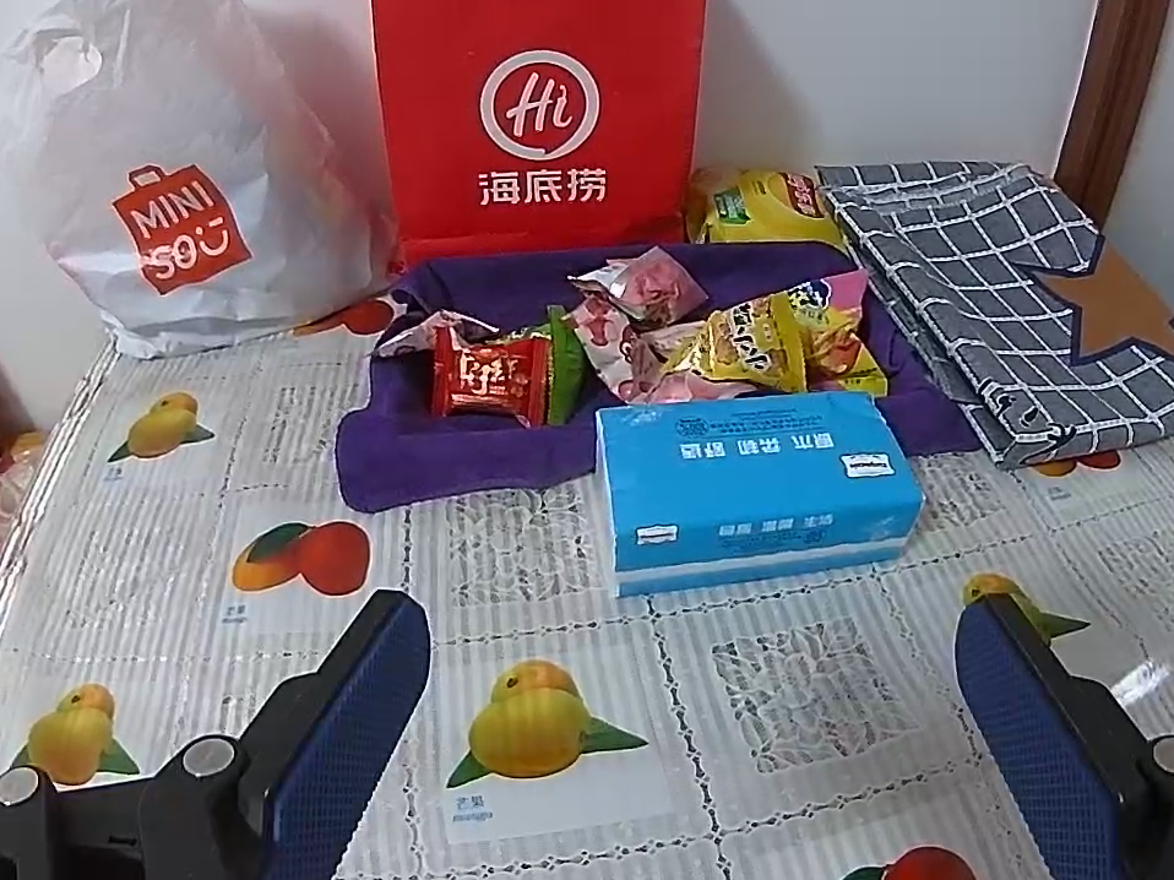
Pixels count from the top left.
Would a person carrying the blue tissue pack over to the red paper bag located at 538,58 have to move it toward the right or the left side of the photo? left
Is the blue tissue pack narrow enough for a parallel gripper with a 1 inch stroke? no
Is the white Miniso plastic bag located at 178,179 found to the left or right of the red paper bag located at 538,58 in this wrist-cam image? left
